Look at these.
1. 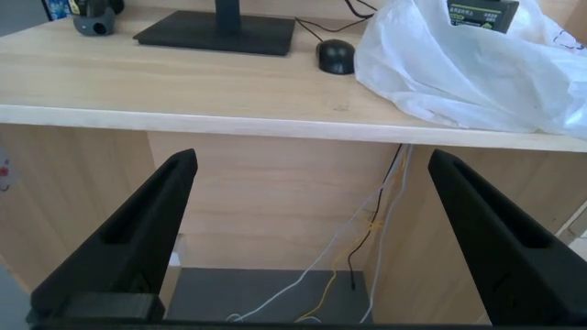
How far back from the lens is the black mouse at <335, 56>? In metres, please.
0.388 m
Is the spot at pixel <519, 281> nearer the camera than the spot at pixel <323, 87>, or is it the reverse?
the spot at pixel <519, 281>
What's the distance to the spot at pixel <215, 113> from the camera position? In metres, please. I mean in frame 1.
0.282 m
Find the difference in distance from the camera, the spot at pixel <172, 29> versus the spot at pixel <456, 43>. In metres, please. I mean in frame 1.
0.197 m
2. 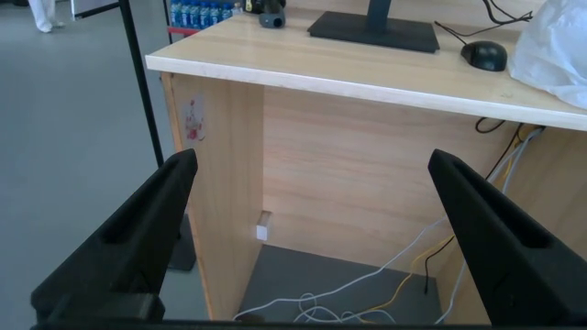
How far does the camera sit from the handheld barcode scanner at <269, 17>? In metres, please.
0.544 m
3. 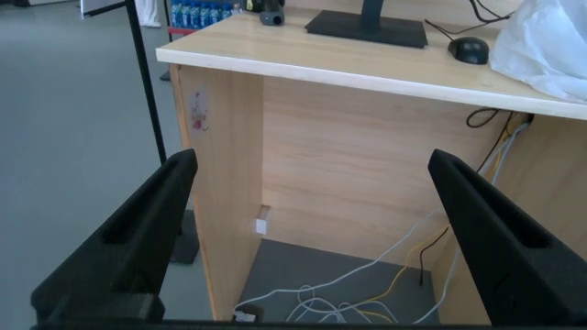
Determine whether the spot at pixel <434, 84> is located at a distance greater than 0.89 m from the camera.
nope
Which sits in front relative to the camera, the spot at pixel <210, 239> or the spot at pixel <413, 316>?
the spot at pixel <210, 239>
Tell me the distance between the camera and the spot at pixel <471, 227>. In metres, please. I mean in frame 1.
0.101 m
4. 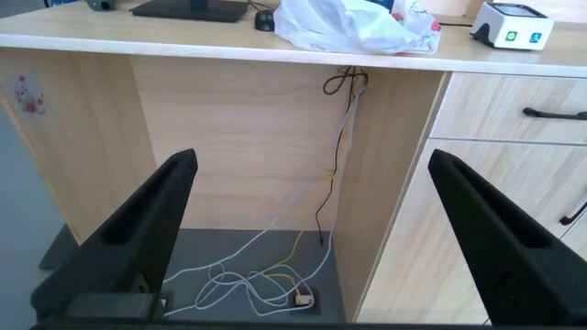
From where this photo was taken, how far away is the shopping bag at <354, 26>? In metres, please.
0.391 m
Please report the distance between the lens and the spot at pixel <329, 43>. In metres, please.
0.461 m
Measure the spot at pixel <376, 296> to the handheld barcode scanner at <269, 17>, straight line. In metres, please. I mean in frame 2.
1.024 m
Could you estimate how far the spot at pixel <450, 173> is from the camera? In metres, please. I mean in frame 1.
0.116 m
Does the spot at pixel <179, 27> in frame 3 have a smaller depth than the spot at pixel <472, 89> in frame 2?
nope
